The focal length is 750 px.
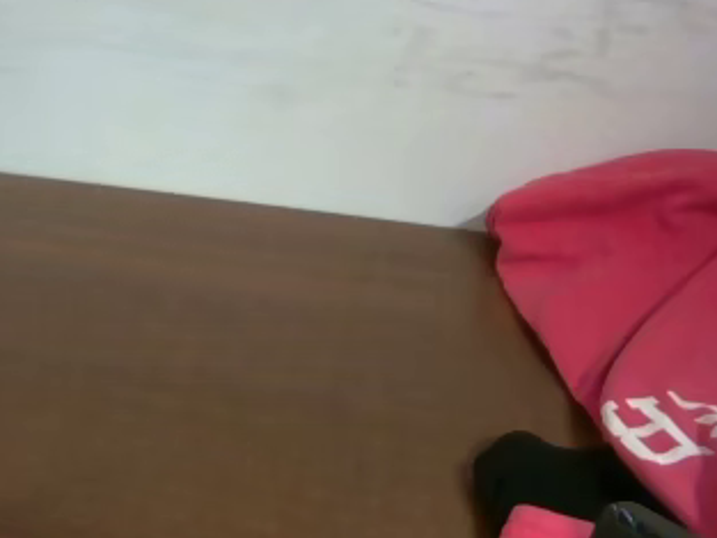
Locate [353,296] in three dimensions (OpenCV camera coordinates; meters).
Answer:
(-0.005, 0.019, 0.514)

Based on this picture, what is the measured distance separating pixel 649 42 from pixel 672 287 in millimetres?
183

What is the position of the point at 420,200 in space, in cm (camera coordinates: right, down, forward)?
(4.8, -5.6, 62.6)

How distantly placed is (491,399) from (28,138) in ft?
1.462

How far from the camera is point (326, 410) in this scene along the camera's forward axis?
1.314 ft

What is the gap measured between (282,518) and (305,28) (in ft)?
1.236

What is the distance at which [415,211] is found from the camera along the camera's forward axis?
0.631 meters

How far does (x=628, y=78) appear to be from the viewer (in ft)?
1.887

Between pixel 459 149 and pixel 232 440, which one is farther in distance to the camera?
pixel 459 149

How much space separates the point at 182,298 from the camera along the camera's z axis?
0.482 meters

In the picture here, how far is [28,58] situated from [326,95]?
249 millimetres

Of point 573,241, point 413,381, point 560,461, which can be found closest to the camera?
point 560,461

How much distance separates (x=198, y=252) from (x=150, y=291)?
0.065 m

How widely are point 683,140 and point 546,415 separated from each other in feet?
0.921

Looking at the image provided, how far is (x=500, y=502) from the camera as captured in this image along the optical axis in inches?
13.43

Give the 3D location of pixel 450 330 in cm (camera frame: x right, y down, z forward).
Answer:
(5.6, 4.0, 49.0)

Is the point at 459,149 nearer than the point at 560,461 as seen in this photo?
No

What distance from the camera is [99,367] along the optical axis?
0.404 meters

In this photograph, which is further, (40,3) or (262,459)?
(40,3)

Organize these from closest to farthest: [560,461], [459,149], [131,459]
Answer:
[131,459], [560,461], [459,149]

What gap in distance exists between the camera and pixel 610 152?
602 millimetres

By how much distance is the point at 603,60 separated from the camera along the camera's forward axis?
1.868 ft

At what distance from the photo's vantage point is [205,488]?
337 millimetres
